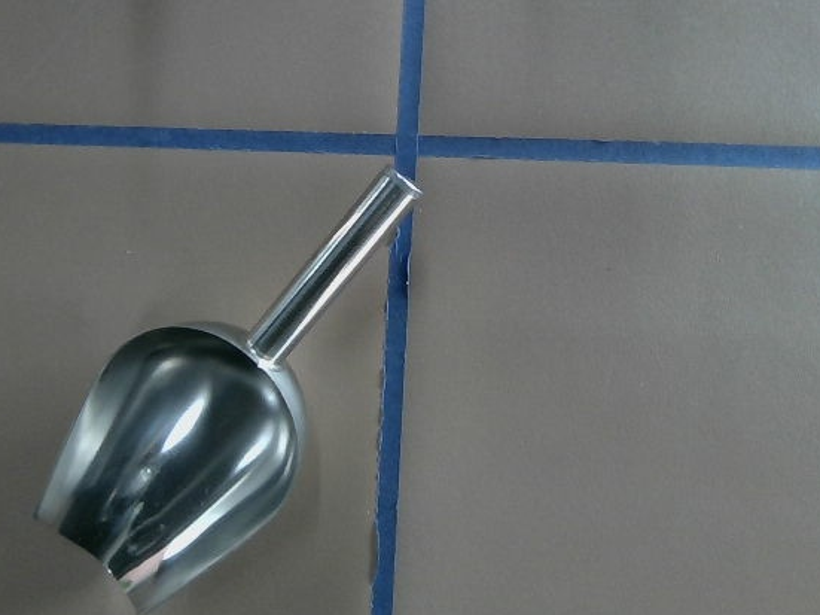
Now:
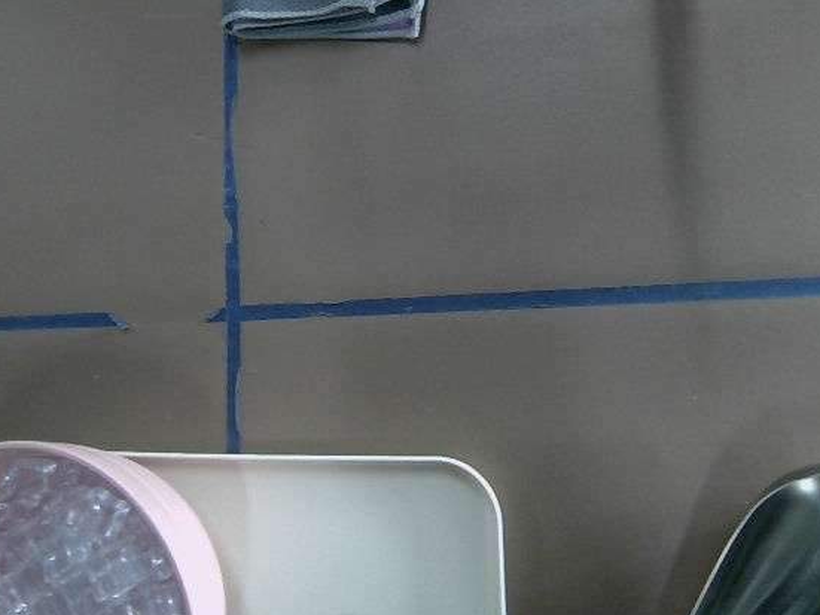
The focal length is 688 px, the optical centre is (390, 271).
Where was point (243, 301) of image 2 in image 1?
out of view
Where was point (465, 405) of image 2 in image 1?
out of view
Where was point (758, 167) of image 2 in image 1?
[220, 4]
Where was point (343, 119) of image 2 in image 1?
out of view
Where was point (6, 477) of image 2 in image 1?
out of view
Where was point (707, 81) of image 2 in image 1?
out of view
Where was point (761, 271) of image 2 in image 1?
[209, 120]
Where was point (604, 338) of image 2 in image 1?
[45, 181]
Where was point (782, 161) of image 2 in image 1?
[245, 0]
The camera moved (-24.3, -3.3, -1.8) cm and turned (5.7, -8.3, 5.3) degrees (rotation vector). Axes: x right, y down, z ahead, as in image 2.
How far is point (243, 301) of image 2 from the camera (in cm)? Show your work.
Match in image 1: out of view, so can't triangulate
Depth ≈ 44.0 cm
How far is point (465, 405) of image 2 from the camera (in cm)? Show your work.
Match in image 1: out of view, so can't triangulate
Depth ≈ 40.1 cm
